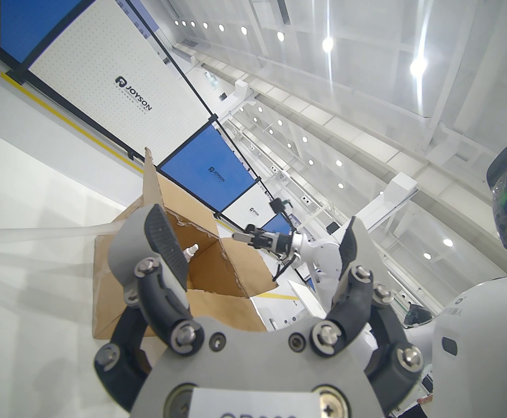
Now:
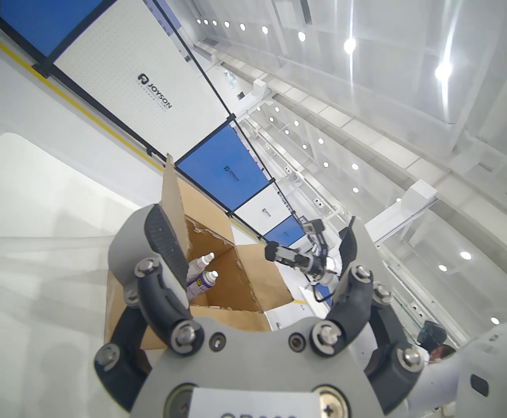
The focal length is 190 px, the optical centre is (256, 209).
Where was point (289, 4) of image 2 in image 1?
[267, 4]
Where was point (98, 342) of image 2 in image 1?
[86, 330]
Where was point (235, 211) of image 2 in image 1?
[223, 212]
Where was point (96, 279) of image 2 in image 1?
[82, 272]
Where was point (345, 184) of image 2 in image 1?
[331, 181]
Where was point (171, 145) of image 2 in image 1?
[153, 147]
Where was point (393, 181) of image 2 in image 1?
[376, 175]
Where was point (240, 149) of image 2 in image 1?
[224, 150]
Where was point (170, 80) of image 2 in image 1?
[150, 82]
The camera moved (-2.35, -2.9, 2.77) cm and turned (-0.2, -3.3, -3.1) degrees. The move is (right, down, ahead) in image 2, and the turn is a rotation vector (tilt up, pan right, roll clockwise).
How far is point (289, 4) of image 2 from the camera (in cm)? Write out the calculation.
Match in image 1: (267, 4)
Lens distortion: too large to triangulate
Depth ≈ 440.2 cm
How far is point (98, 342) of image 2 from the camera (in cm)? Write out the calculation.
Match in image 1: (86, 330)
Lens distortion: too large to triangulate
Depth ≈ 28.8 cm
